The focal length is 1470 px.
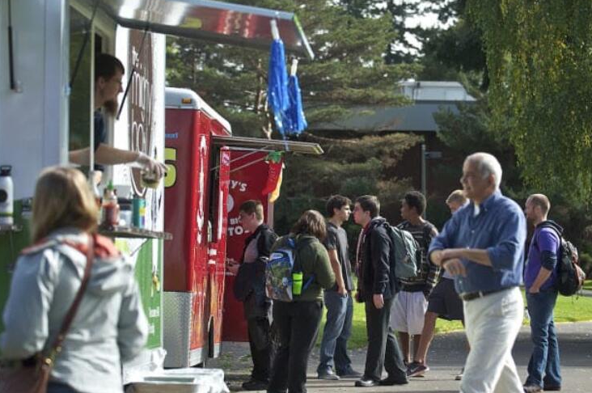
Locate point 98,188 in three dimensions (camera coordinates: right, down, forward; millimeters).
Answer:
(-1190, -47, 8955)

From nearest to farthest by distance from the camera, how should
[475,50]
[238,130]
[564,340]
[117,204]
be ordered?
[117,204]
[564,340]
[475,50]
[238,130]

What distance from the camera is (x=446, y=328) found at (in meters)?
26.8

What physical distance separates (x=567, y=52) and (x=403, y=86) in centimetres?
5479

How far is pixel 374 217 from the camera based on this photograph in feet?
52.1

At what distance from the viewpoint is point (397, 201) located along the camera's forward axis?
66.5 m

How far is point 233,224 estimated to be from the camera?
18.3m

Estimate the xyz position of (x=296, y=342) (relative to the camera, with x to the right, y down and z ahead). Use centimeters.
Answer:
(1, 132, 1338)

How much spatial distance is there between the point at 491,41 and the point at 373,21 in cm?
4679

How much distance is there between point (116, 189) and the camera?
383 inches

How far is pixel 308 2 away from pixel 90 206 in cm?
6081

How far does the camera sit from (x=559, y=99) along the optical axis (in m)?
21.5

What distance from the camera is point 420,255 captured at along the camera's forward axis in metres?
16.0

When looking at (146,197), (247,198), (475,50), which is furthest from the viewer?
(475,50)

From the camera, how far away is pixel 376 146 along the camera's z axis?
6692 cm

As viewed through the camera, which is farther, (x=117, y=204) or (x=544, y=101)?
(x=544, y=101)

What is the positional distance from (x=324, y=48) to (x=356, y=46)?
165 centimetres

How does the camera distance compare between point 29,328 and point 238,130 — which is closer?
point 29,328

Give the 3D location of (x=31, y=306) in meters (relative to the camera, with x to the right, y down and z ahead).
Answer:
(-0.98, 0.41, 5.53)

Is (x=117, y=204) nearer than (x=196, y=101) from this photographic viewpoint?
Yes

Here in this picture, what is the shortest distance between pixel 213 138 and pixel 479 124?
46695mm

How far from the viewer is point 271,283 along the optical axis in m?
13.3

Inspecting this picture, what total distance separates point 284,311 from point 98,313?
25.2ft
